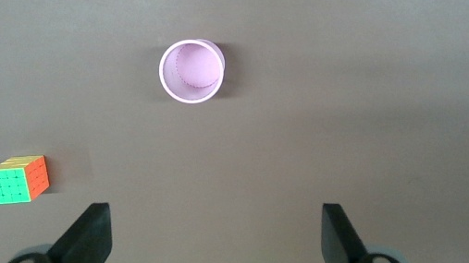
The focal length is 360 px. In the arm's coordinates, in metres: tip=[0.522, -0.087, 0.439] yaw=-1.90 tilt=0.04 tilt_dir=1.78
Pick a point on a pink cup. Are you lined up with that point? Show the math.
Pink cup: at (192, 65)
Where the gripper would land: (242, 99)
Error right in the picture ≈ -0.080 m
Error up in the picture ≈ 0.060 m
Picture right, in the arm's axes = (cos(yaw), sin(yaw)) = (cos(-1.90), sin(-1.90)) = (-0.323, -0.946)
Picture up, in the arm's axes = (-sin(yaw), cos(yaw)) = (0.946, -0.323)
Move = error right × picture right + error up × picture up = -0.080 × (-0.323, -0.946) + 0.060 × (0.946, -0.323) = (0.083, 0.056) m
New position = tip + move = (0.522, -0.087) + (0.083, 0.056) = (0.605, -0.031) m
Distance to move = √(0.083² + 0.056²) = 0.100 m
Lined up (within 0.02 m)? 0.100 ≥ 0.02, so no
